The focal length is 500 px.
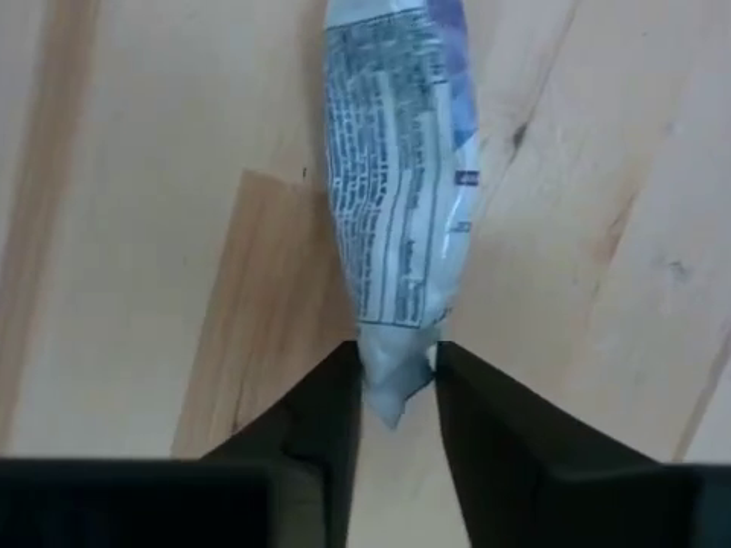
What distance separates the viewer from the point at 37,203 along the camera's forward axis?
0.10m

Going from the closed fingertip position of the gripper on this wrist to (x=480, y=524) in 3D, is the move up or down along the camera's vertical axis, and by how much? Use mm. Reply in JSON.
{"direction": "down", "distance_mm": 21}

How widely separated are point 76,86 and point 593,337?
127 mm

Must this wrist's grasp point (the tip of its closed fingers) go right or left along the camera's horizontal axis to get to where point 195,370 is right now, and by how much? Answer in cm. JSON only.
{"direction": "left", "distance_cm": 4.5}

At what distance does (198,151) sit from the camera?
3.94 inches

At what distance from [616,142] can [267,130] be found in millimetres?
78

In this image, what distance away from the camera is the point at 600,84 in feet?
0.36

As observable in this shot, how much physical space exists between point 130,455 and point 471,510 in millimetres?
76

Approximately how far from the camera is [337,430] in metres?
0.07

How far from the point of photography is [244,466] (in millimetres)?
36

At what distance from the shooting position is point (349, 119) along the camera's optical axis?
0.09 m

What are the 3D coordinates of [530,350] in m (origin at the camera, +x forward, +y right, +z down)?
(0.120, 0.040, 0.019)

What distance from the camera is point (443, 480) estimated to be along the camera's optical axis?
12.4cm

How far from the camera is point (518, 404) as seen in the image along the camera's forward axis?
0.07 m

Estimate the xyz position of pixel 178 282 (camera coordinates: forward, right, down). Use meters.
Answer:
(0.104, -0.040, 0.002)

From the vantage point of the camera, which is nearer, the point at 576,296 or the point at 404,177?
the point at 404,177

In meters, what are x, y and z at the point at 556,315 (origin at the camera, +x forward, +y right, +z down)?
(0.120, 0.046, 0.010)

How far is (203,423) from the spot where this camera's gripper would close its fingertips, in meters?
0.05

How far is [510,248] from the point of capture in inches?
4.50

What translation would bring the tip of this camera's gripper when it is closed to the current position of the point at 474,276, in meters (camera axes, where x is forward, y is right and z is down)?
(0.005, 0.017, -0.019)

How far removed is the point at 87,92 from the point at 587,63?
0.342 feet

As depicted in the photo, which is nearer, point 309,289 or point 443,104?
point 443,104

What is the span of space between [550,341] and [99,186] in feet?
0.35

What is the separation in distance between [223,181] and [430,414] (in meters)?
0.07
